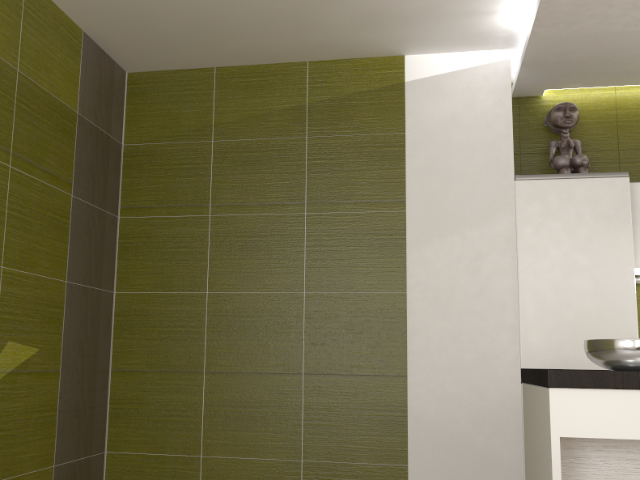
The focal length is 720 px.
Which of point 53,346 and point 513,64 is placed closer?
point 53,346

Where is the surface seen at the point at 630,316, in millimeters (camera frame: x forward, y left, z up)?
(3441, -1463, -359)

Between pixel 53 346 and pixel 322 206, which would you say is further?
pixel 322 206

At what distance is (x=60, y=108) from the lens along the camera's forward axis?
3.30m

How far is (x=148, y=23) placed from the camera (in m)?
3.47

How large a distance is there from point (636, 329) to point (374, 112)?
5.44 ft

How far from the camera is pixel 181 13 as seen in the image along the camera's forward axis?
3.36 meters

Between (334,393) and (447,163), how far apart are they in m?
1.30

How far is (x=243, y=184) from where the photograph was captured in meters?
3.84

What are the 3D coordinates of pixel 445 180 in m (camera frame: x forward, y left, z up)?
(3.68, -0.64, 0.30)

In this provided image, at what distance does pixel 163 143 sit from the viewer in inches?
155

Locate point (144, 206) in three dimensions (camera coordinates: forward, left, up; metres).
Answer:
(3.90, 0.96, 0.18)

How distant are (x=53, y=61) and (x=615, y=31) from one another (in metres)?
2.58

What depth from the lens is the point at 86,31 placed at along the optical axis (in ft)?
11.7

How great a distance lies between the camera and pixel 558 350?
346 cm

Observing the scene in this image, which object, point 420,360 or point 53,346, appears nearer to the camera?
point 53,346

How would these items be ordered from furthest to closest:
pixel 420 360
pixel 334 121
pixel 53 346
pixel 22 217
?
1. pixel 334 121
2. pixel 420 360
3. pixel 53 346
4. pixel 22 217

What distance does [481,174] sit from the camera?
3.66 m

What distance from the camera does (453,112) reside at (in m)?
3.73

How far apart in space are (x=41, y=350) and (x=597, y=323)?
8.41ft

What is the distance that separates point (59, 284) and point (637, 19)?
286cm

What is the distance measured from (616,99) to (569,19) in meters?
1.02

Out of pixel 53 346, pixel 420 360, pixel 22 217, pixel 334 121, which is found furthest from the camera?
pixel 334 121
